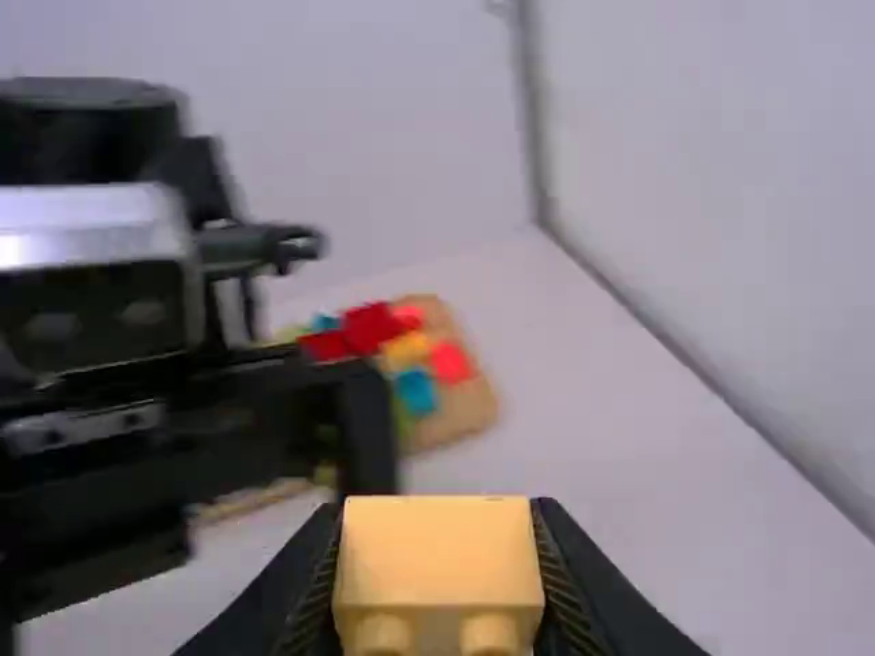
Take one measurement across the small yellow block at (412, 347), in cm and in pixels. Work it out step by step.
Real size ≈ 5.5 cm
Opposite edges: (384, 359), (430, 341)
Size in the image = √((430 − 384)² + (359 − 341)²) = 49 px
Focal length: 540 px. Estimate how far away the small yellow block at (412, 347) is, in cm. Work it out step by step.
Depth = focal length × real size ÷ size in the image = 540 × 5.5 ÷ 49 = 60.6 cm
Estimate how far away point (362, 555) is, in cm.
8.2
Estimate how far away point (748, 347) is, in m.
0.45
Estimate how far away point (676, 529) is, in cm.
38.2
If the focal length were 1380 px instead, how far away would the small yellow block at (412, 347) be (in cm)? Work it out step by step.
Depth = focal length × real size ÷ size in the image = 1380 × 5.5 ÷ 49 = 154.9 cm
